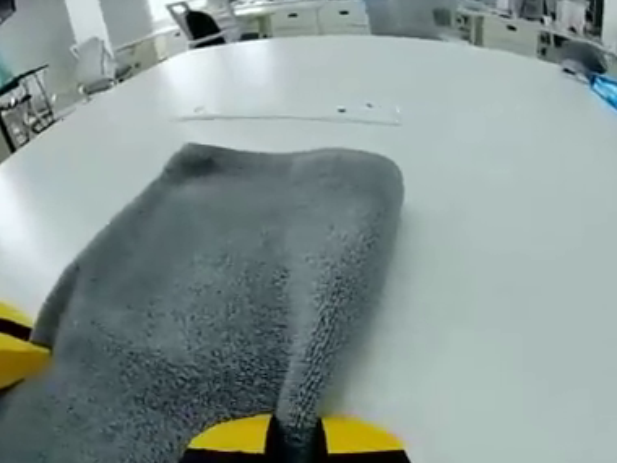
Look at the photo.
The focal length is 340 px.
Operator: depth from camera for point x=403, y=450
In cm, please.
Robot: 8
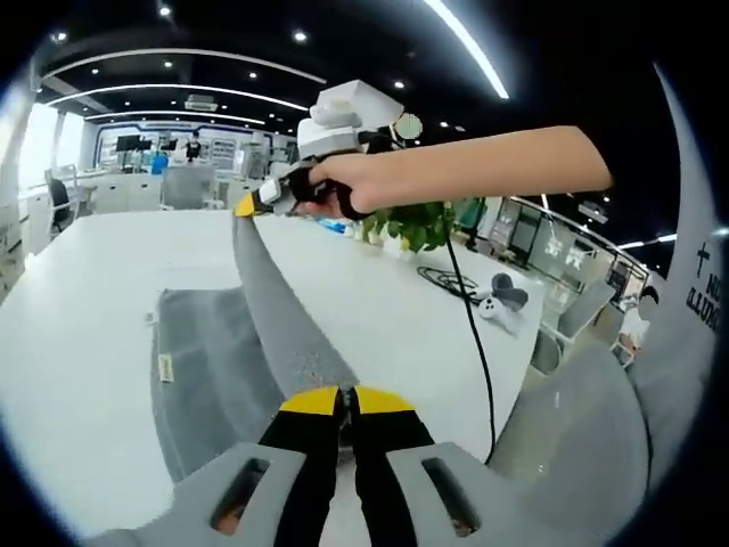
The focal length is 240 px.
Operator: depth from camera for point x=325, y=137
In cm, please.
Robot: 23
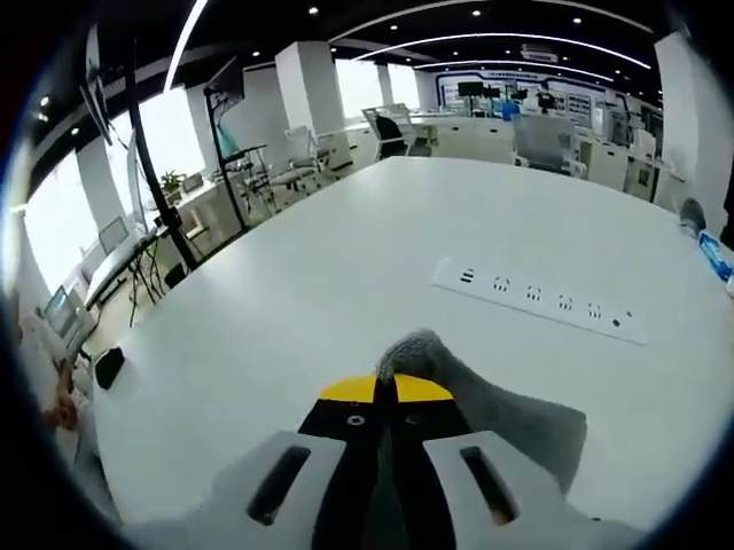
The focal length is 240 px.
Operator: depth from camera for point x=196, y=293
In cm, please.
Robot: 35
